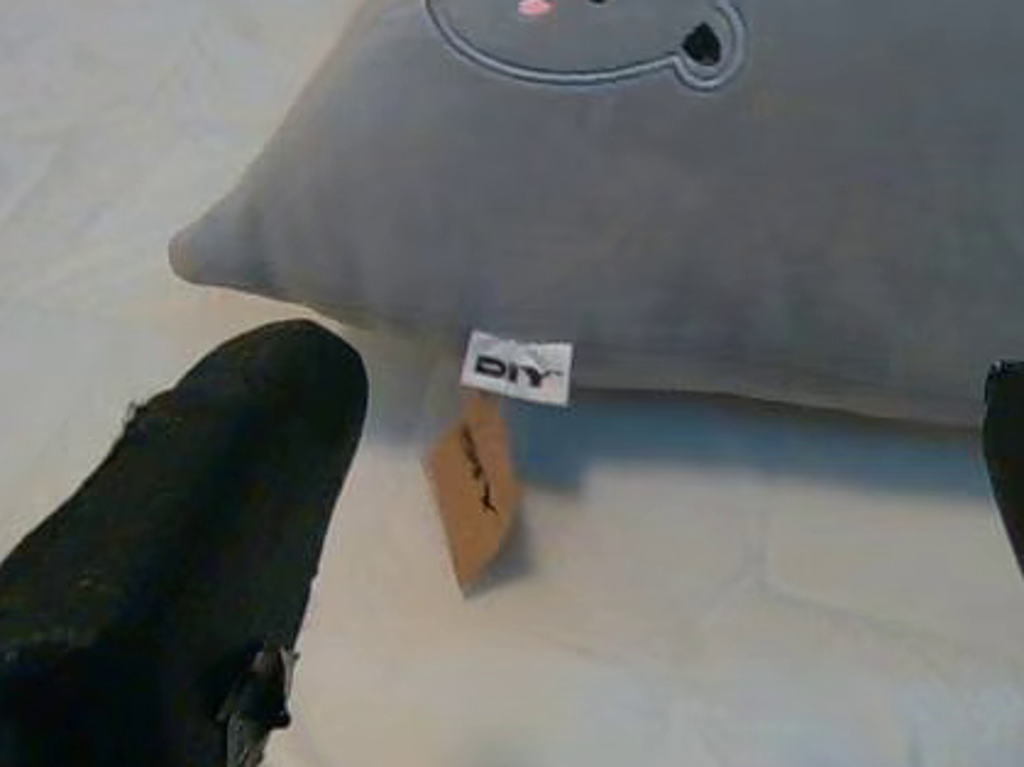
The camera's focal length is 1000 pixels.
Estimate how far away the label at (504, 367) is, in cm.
25.5
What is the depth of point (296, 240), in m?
0.250
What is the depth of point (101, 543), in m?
0.064
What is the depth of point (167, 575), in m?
0.063
